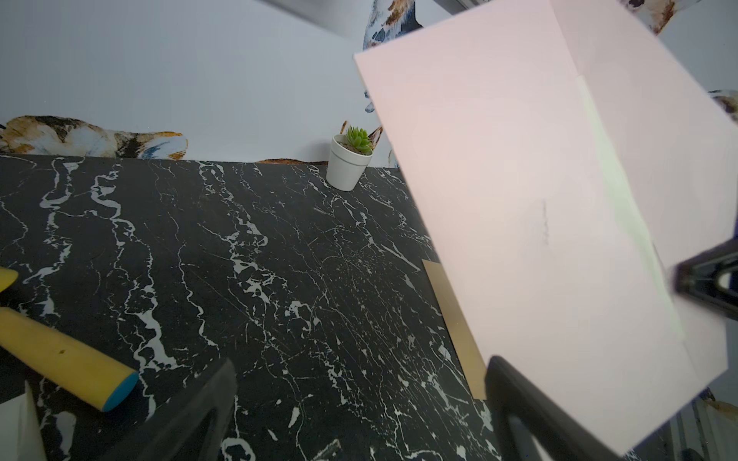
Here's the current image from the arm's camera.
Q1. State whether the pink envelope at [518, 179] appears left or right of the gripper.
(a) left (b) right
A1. (b)

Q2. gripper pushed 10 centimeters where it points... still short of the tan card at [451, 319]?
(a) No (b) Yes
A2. (b)

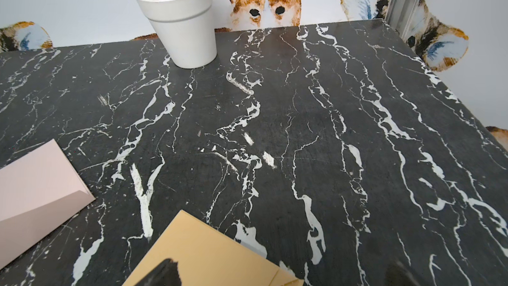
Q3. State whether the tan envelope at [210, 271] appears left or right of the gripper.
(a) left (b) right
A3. (a)

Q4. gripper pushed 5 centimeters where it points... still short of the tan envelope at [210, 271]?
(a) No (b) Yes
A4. (a)

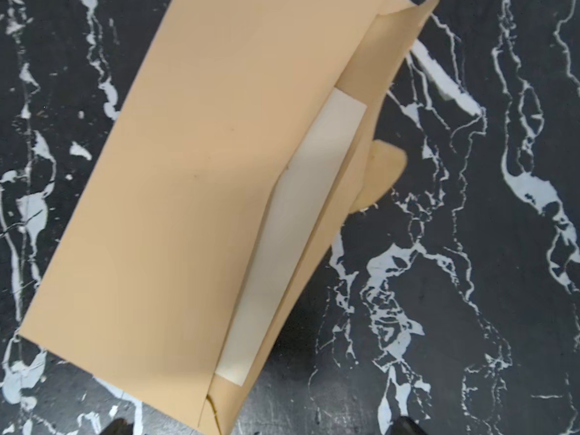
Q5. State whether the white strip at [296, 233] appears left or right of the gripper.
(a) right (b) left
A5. (a)

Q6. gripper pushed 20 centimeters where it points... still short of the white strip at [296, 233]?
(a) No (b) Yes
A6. (a)

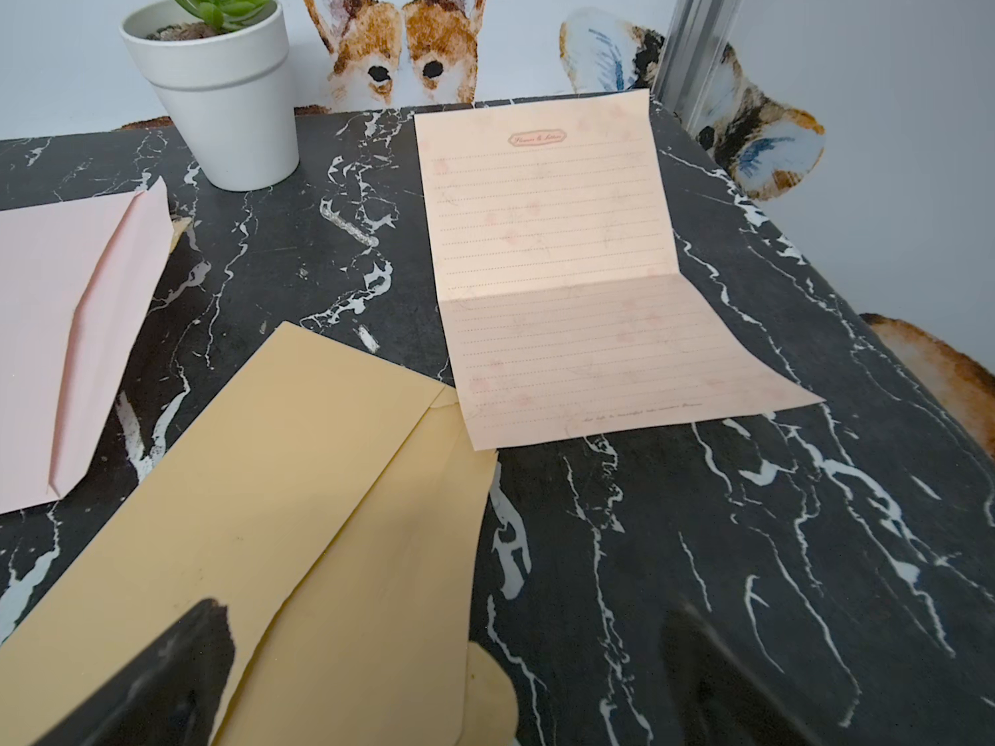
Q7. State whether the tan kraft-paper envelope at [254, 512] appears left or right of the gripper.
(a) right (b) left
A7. (b)

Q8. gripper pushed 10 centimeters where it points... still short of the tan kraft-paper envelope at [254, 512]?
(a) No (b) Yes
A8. (a)

